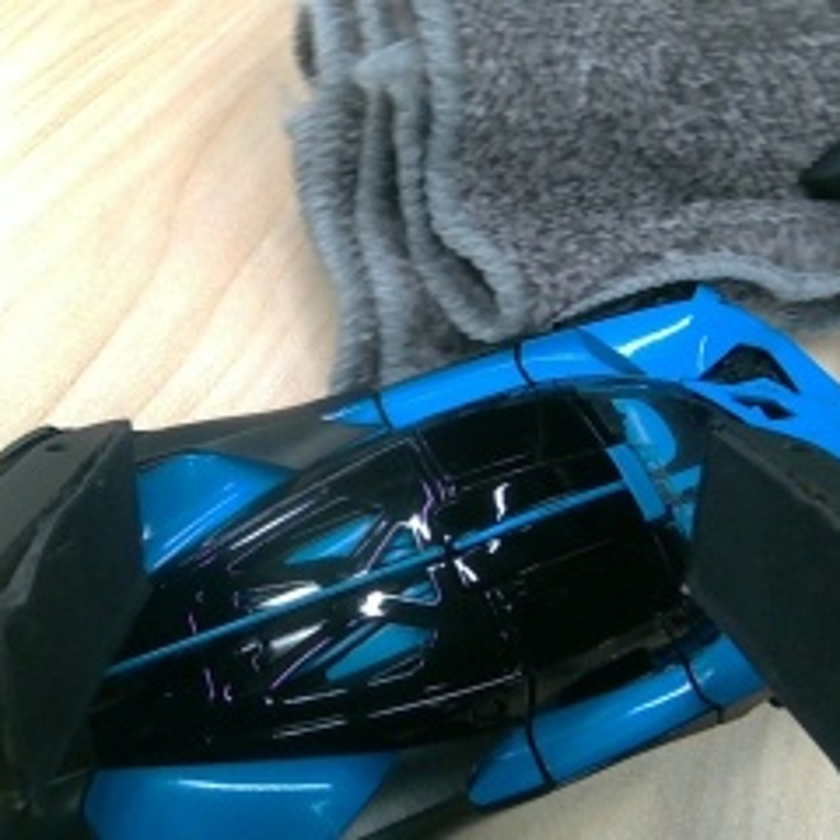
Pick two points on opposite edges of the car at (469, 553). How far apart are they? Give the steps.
Physical size ≈ 5.5 cm
Edge pixels: (424, 377), (533, 797)
Size in pixels = √((533 − 424)² + (797 − 377)²) = 434 px
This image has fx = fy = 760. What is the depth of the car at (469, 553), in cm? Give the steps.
Distance from the camera = focal length × physical size / size in pixels = 760 × 5.5 / 434 = 9.6 cm
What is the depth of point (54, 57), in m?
0.185
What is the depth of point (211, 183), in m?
0.170
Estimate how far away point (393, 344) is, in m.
0.141
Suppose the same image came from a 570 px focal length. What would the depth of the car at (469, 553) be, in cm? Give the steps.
Distance from the camera = focal length × physical size / size in pixels = 570 × 5.5 / 434 = 7.2 cm
